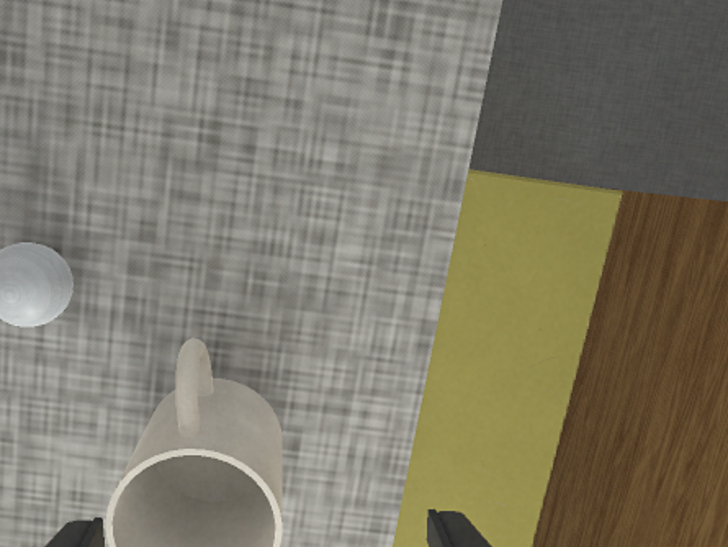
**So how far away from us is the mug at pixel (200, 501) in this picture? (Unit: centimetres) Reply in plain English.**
Depth: 33.5 cm.

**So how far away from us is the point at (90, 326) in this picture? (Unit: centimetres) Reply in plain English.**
Depth: 31.2 cm.

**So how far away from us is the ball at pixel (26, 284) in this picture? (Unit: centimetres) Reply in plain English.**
Depth: 26.4 cm.

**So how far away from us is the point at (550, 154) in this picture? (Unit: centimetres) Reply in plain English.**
Depth: 101.4 cm.

